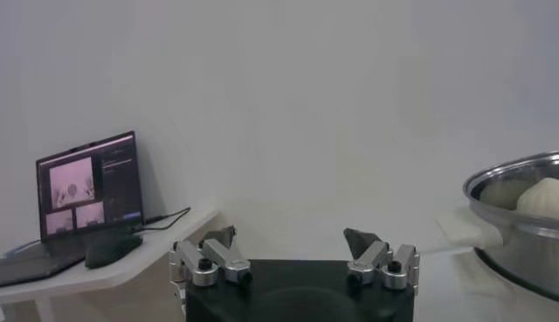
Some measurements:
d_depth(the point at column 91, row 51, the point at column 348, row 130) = 0.13 meters
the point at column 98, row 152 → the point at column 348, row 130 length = 0.67 meters
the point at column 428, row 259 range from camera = 0.63 meters
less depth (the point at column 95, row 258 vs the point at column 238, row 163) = the point at column 95, row 258
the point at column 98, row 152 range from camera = 0.78 meters
